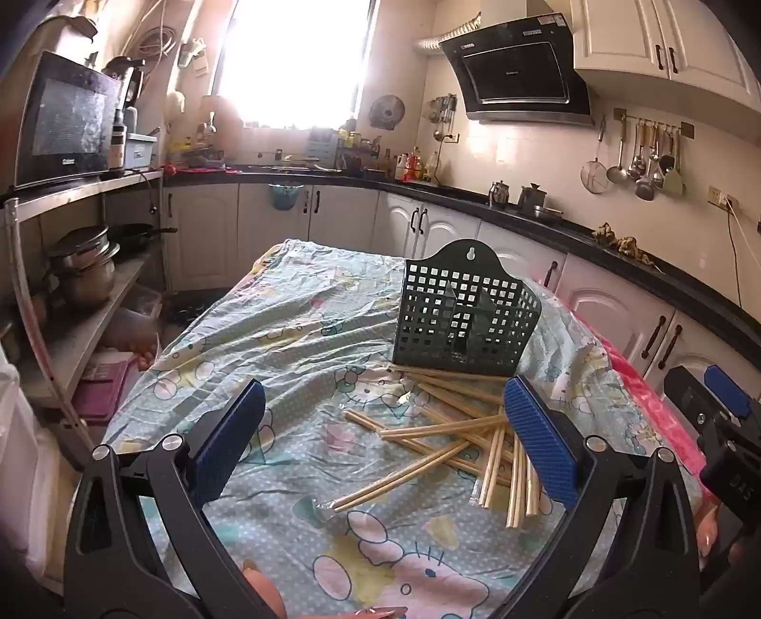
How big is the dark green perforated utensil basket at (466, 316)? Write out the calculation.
Real size: about 17.5 cm
Edges: (462, 371), (478, 240)
Size in pixels = sqrt((478 - 462)^2 + (371 - 240)^2) = 132 px
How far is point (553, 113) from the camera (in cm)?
105.1
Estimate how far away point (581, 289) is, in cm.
71.9
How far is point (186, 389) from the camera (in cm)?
26.3
